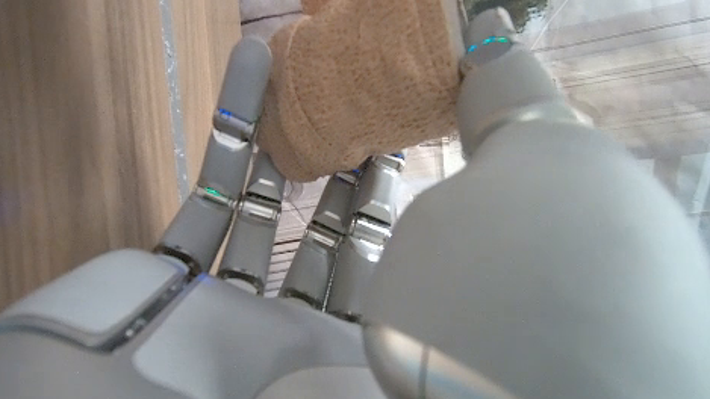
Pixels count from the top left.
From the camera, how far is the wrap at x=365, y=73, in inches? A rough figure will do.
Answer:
about 4 inches
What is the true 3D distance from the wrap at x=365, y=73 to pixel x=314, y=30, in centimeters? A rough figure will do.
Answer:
about 2 centimeters
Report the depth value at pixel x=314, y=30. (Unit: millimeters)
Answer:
about 108 millimeters
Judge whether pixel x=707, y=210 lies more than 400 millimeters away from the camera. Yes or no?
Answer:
yes
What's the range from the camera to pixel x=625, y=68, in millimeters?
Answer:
about 533 millimeters
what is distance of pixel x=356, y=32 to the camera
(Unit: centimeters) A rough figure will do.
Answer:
about 10 centimeters
